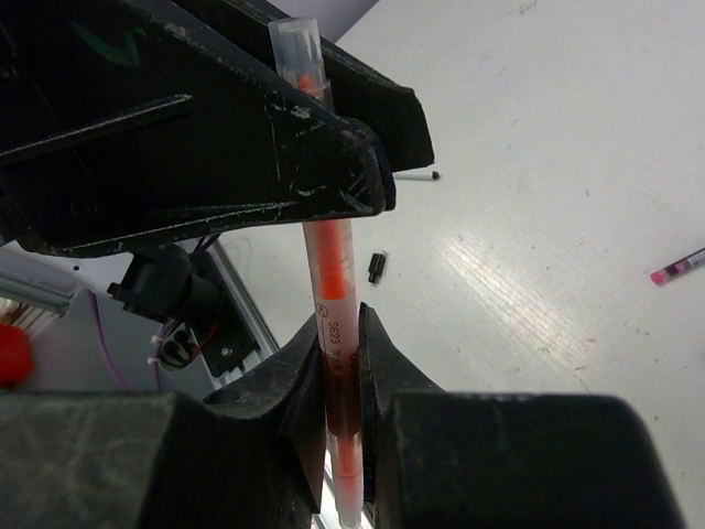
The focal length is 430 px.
1. How far off is the spot at 402,249 from whoever took this picture? A rough figure will do.
~50 cm.
2. depth from camera for the spot at 524,289
A rough figure will do.
~42 cm.
3. Estimate the distance that separates the spot at 365,381 and the spot at 521,58. A rough figure will do.
~56 cm.
4. Can you tell how far the spot at 608,20 is from the camera? A rough figure will do.
~50 cm.
